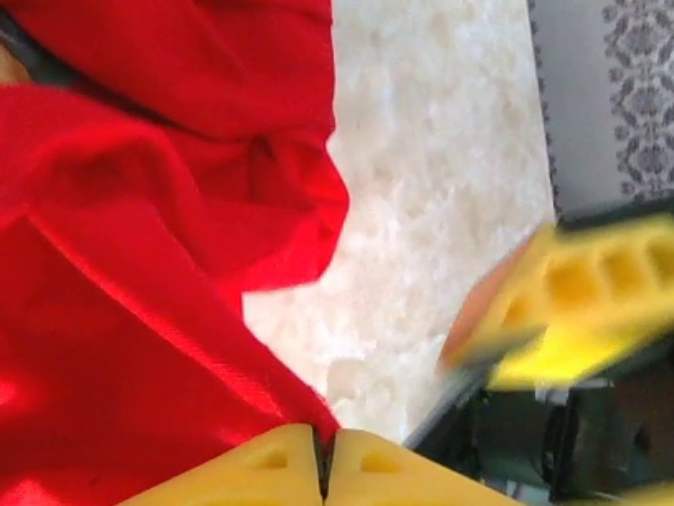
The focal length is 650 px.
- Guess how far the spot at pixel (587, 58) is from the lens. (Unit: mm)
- 653 mm
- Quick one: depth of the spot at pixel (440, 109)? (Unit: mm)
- 462 mm
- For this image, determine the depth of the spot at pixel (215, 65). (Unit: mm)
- 264 mm
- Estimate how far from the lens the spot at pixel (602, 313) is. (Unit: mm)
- 137 mm
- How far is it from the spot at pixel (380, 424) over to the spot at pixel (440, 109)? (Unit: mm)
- 219 mm
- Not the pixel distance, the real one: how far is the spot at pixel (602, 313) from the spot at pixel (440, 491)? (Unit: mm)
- 78 mm
